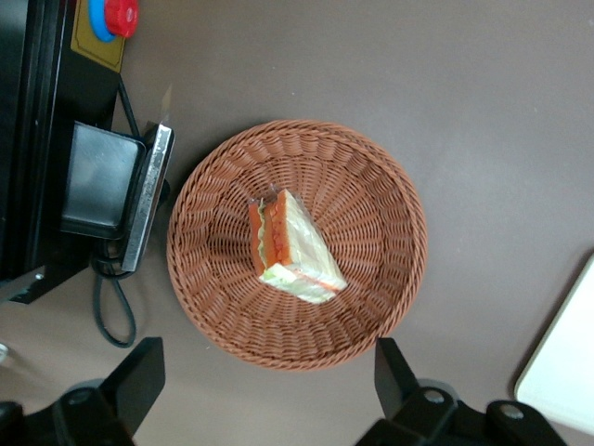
Question: Of the sandwich and the red button at (111, 14), how many sit further right in the photo than the red button at (111, 14): one or none?
Answer: one

Question: Tracing a straight line with your finger from the red button at (111, 14) toward the sandwich, do you move right or left?
Answer: right

Question: Would a small pan to the right move the cream tray at (568, 372) closer to the edge of the picture?
Answer: no

